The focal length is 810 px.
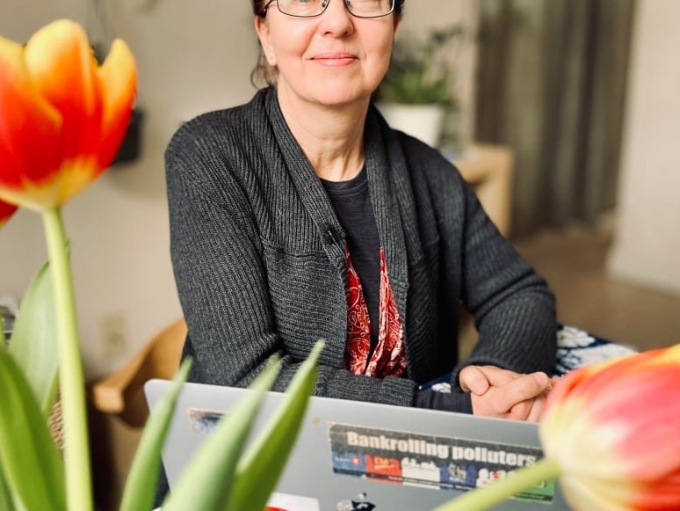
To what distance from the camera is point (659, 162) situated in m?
3.53

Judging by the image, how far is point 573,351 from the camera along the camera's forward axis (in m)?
1.19

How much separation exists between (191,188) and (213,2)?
1342 millimetres

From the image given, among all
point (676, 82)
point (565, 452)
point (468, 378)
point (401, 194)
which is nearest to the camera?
point (565, 452)

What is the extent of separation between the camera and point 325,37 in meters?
1.01

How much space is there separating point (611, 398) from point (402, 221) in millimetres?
830

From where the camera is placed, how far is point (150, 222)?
2261 mm

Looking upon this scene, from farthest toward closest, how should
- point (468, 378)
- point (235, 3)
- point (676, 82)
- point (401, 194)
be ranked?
point (676, 82), point (235, 3), point (401, 194), point (468, 378)

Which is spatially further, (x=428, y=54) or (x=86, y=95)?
(x=428, y=54)

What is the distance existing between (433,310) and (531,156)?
112 inches

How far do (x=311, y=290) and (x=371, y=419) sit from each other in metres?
0.53

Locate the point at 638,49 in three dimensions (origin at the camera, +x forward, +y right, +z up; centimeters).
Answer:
(350, 130, 90)

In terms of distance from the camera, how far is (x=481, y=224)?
1.27 meters

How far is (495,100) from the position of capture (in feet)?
12.2

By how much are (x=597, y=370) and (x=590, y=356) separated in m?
0.85

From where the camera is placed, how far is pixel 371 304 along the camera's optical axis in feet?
3.68

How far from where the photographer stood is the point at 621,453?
1.06 feet

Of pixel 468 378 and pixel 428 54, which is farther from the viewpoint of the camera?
pixel 428 54

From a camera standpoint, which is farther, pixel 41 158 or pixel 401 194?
pixel 401 194

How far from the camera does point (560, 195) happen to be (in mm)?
4099

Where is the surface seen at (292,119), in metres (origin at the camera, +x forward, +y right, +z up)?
(1.12, -0.07, 0.19)

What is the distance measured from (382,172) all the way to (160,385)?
2.22 feet

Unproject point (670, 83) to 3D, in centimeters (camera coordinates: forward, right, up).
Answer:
(341, 140, 73)
